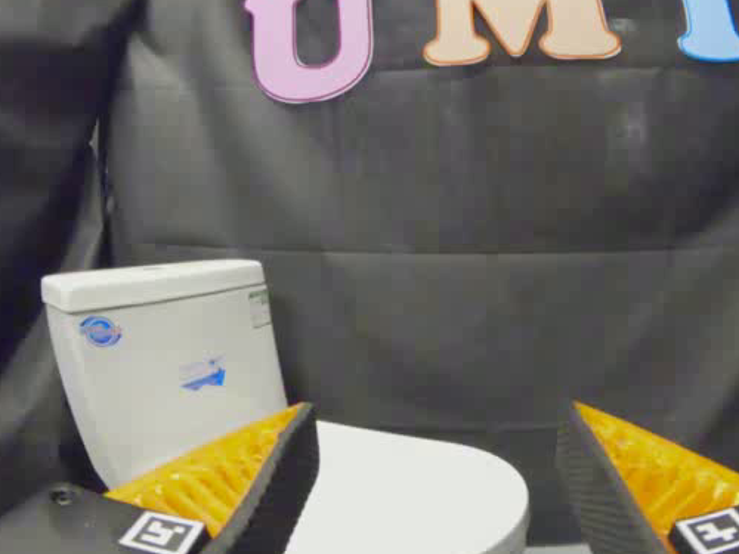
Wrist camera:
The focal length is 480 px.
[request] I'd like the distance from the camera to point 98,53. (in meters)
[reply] 0.812 m
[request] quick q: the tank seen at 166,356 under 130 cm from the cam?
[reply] Yes
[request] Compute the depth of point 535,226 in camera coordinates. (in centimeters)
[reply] 79.4 cm
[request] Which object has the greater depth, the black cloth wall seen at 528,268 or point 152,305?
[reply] The black cloth wall seen at 528,268
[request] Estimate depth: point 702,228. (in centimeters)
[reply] 70.9 cm
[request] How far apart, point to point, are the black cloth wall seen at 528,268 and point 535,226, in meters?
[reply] 0.085 m
